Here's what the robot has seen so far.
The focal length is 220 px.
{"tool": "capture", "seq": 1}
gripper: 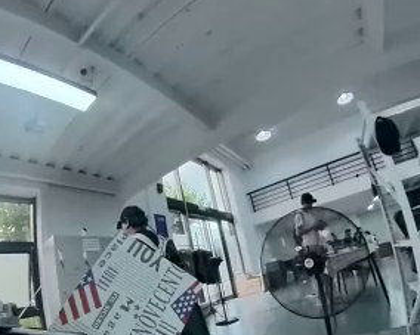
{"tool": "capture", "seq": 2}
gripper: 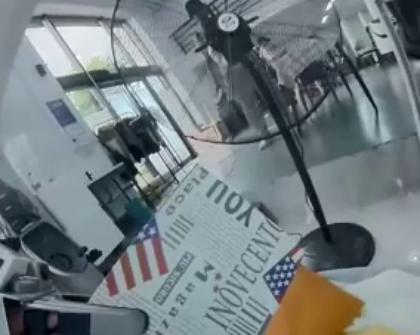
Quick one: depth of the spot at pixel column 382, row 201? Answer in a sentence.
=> It's 1.13 m away.
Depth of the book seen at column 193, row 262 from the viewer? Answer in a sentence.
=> I'd say 0.21 m.
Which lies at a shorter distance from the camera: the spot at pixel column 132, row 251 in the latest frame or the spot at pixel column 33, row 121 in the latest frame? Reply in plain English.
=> Looks like the spot at pixel column 132, row 251 in the latest frame.
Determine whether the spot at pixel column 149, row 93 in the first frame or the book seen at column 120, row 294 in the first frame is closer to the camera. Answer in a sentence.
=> That would be the book seen at column 120, row 294 in the first frame.
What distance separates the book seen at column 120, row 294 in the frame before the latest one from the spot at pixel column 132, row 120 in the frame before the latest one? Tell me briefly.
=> About 2.45 m, straight-line.
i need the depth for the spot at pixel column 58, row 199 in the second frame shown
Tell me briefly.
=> 2.15 m or so.
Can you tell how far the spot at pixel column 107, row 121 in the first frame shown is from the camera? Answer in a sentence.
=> The depth is 2.41 m.
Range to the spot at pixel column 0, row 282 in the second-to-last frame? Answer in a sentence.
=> It's about 1.88 m away.
